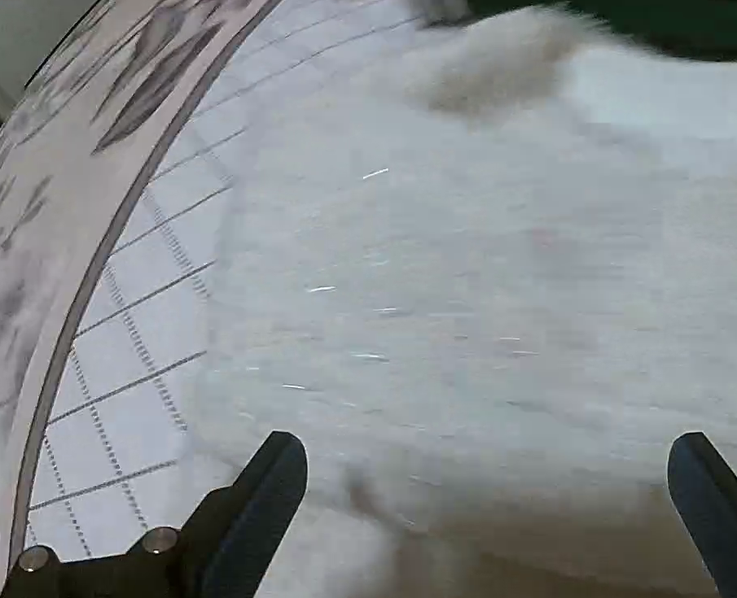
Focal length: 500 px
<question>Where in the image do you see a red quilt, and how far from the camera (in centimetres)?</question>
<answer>There isn't a red quilt in this view.</answer>
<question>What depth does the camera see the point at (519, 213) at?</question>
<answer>I'd estimate 22.9 cm.</answer>
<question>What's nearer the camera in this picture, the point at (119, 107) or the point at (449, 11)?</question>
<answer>The point at (449, 11) is nearer the lens.</answer>
